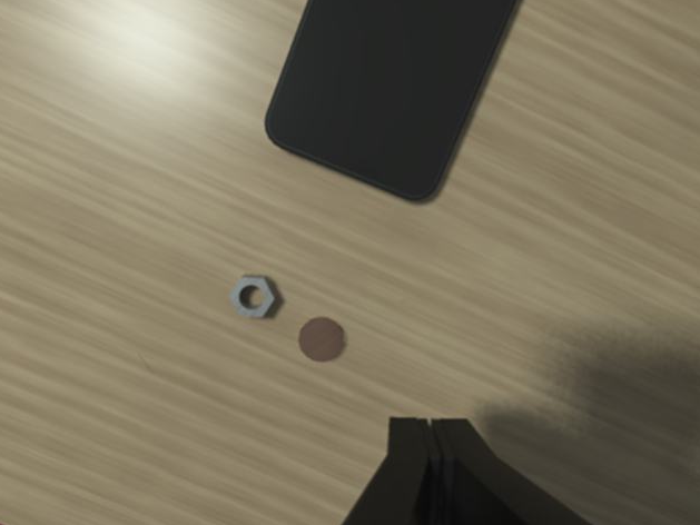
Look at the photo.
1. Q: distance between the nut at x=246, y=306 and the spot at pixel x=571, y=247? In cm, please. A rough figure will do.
14 cm
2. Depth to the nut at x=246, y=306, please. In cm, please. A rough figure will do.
21 cm
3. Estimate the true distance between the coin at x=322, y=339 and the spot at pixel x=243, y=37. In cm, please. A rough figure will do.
13 cm
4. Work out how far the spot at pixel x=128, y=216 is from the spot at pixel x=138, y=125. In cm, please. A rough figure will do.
4 cm
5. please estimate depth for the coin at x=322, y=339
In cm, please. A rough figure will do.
22 cm
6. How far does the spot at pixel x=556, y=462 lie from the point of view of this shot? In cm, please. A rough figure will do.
23 cm
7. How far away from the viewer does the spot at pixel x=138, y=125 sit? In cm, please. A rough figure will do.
21 cm
